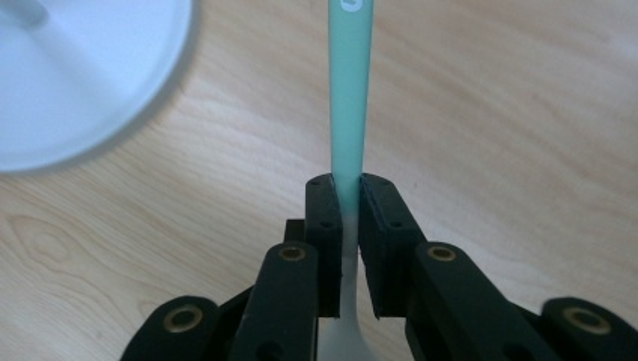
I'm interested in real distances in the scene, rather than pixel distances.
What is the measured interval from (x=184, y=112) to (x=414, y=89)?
0.145 metres

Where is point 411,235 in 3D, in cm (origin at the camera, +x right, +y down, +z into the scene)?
(2.2, 1.3, 7.6)

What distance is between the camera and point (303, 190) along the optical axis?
0.631 ft

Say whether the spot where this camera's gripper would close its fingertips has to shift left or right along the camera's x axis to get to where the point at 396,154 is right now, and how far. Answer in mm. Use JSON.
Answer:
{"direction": "right", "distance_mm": 37}

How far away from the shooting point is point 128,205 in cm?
19.5

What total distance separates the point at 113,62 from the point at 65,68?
31 millimetres

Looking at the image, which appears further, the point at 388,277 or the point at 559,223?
the point at 559,223

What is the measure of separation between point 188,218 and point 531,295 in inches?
7.71

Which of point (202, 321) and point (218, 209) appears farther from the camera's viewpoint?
point (218, 209)

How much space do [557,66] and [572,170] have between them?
0.217 ft

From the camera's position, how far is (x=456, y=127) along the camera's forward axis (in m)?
0.196

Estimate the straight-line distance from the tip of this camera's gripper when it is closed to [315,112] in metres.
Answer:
0.102

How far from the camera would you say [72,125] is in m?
0.199

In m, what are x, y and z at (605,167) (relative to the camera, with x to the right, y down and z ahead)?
(0.165, -0.007, 0.187)

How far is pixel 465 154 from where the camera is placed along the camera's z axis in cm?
19.2

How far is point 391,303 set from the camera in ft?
0.263

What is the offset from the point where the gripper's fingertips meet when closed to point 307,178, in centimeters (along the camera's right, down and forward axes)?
(-1.5, -0.8, 8.1)

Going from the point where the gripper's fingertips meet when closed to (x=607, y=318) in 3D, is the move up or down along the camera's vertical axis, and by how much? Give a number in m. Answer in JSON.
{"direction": "down", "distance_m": 0.017}

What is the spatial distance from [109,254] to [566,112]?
284mm

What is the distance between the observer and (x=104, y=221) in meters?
0.194

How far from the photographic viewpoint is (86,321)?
0.599ft

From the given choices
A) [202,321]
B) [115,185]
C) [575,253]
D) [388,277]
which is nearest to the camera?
[202,321]

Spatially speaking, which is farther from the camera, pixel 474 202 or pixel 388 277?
pixel 474 202

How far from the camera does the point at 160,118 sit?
20.6cm

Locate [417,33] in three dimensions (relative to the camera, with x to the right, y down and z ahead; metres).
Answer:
(0.064, -0.094, 0.210)

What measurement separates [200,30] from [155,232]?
135mm

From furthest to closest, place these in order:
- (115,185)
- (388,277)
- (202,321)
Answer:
(115,185) > (388,277) > (202,321)
